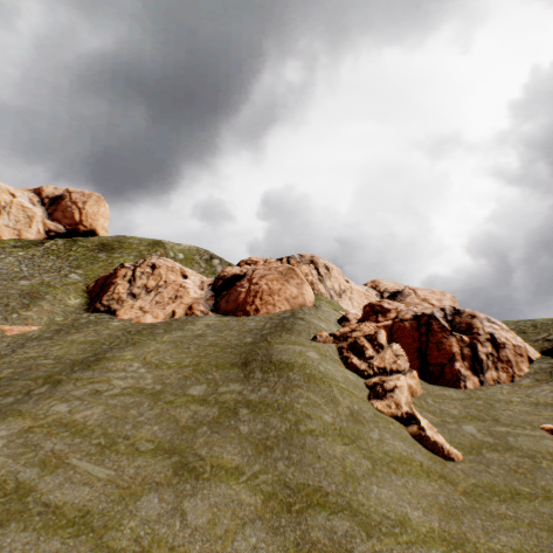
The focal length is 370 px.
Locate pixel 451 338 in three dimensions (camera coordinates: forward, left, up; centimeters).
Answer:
(2534, -1222, -432)

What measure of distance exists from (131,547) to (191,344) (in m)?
15.0

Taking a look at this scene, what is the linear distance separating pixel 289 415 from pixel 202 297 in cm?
2302

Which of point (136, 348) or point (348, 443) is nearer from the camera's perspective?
point (348, 443)

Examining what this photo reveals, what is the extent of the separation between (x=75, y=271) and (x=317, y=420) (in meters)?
43.0

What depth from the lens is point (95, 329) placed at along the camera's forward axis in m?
29.9

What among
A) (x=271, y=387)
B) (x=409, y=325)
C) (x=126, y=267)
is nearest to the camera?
(x=271, y=387)

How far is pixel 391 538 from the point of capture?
33.3 feet

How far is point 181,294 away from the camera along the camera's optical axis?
3598 cm

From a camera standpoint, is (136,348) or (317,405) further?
(136,348)

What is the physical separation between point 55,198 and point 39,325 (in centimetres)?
4407

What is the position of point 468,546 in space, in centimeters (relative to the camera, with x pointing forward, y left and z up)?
(1012, -524, -734)

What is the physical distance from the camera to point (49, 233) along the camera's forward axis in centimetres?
6346

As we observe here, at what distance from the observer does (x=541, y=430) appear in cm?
1687

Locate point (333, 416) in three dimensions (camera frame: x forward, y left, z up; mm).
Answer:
(15443, -2405, -5755)

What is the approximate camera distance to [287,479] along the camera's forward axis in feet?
40.0

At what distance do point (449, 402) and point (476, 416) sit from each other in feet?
6.78

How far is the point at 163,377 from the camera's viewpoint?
19.3 metres

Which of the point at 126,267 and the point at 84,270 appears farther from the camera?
the point at 84,270

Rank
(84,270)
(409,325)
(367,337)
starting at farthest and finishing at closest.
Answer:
(84,270) > (409,325) > (367,337)

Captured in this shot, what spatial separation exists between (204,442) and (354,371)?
32.0ft

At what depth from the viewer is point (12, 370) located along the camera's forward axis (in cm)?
2162

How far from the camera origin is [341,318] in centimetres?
3310
